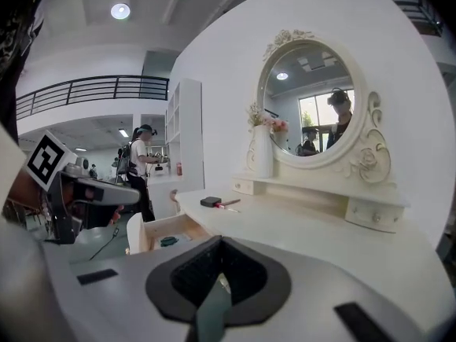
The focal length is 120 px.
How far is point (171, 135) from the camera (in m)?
1.607
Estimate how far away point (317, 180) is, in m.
0.407
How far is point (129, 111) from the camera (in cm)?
237.5
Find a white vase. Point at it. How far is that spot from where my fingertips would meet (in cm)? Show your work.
Where the fingertips would meet: at (218, 236), depth ≈ 10.7 cm
White vase: at (262, 149), depth ≈ 51.2 cm
Forward = object depth - fingertip depth = 51.2 - 10.7 = 40.5 cm
Right of the fingertips ≈ 17.5 cm
Down from the fingertips ≈ -19.3 cm
Straight-line distance = sqrt(forward^2 + right^2 + down^2) = sqrt(40.5^2 + 17.5^2 + (-19.3)^2) = 48.2 cm
